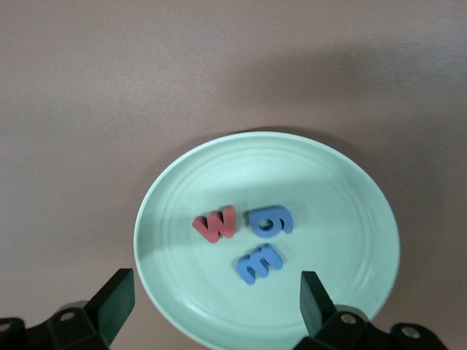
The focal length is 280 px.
### How do I get my jaws over to the round pale mint-green plate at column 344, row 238? Need all three directions. Answer in a sentence.
The fingertips will meet the round pale mint-green plate after a gripper-frame move of 9.6 cm to the right, 0.9 cm up and 5.9 cm forward.

